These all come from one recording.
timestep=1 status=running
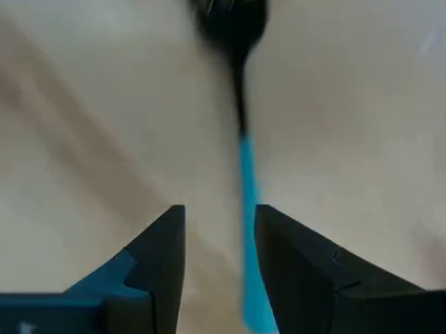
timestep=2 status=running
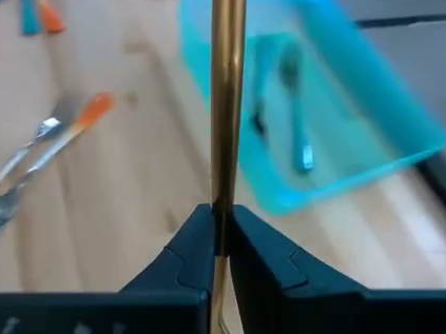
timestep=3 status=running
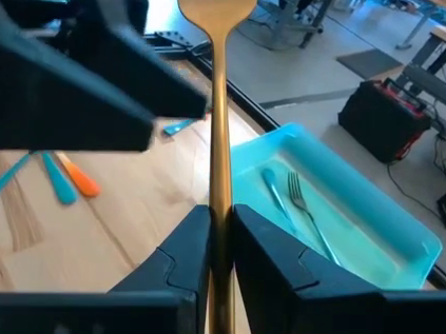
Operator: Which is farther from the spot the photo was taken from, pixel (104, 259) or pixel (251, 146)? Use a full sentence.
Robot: Of pixel (104, 259) and pixel (251, 146), the more distant from the viewpoint is pixel (251, 146).
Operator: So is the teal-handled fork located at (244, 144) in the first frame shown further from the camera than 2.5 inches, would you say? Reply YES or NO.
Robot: YES.
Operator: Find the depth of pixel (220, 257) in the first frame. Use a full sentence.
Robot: Pixel (220, 257) in the first frame is at a depth of 5.5 inches.
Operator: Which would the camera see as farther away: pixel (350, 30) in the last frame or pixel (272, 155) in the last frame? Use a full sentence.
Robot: Of the pair pixel (350, 30) in the last frame and pixel (272, 155) in the last frame, the one farther out is pixel (350, 30) in the last frame.
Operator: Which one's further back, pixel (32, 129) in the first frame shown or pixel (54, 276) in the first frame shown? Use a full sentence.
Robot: Checking pixel (32, 129) in the first frame shown against pixel (54, 276) in the first frame shown, the farther from the camera turns out to be pixel (54, 276) in the first frame shown.
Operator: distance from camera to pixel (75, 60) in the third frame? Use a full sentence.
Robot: Seen from the camera, pixel (75, 60) in the third frame lies at a depth of 6.0 inches.
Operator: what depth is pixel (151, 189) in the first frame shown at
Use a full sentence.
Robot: Seen from the camera, pixel (151, 189) in the first frame shown lies at a depth of 4.9 inches.
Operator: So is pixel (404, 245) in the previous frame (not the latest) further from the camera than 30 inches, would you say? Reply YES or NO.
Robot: NO.
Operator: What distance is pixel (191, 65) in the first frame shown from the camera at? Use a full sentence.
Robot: The distance between the camera and pixel (191, 65) in the first frame shown comes out to 4.1 inches.
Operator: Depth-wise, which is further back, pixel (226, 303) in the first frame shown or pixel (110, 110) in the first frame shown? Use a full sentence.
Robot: Between pixel (110, 110) in the first frame shown and pixel (226, 303) in the first frame shown, the one that lies farther from the camera is pixel (226, 303) in the first frame shown.
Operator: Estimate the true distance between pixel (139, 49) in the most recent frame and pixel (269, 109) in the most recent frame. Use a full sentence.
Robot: The real-world distance between pixel (139, 49) in the most recent frame and pixel (269, 109) in the most recent frame is approximately 94.6 inches.
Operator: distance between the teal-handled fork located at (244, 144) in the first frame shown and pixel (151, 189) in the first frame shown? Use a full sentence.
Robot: A string stretched from the teal-handled fork located at (244, 144) in the first frame shown to pixel (151, 189) in the first frame shown would measure 1.5 inches.
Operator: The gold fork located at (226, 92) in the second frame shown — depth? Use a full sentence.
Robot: From the lens, the gold fork located at (226, 92) in the second frame shown is about 3.2 inches away.
